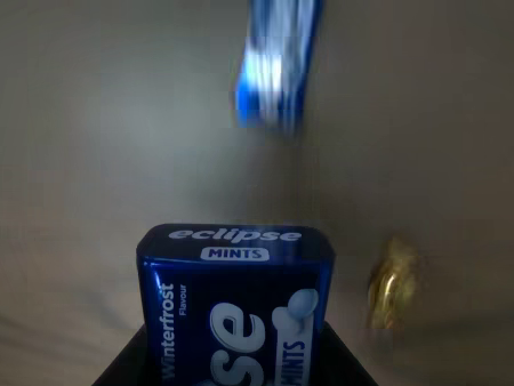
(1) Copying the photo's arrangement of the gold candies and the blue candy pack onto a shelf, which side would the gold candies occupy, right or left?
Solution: Right
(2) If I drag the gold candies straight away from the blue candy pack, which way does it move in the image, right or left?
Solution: Right
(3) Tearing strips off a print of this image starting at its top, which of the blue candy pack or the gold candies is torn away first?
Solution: The blue candy pack
